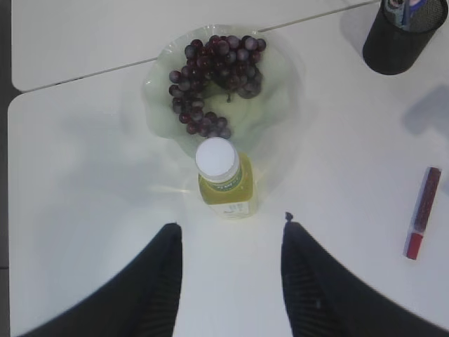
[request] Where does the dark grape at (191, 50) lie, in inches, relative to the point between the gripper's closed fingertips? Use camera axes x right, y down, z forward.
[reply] (-2.1, -7.5, 15.5)
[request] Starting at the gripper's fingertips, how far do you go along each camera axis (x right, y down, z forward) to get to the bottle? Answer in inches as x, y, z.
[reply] (-0.1, -0.5, 8.0)
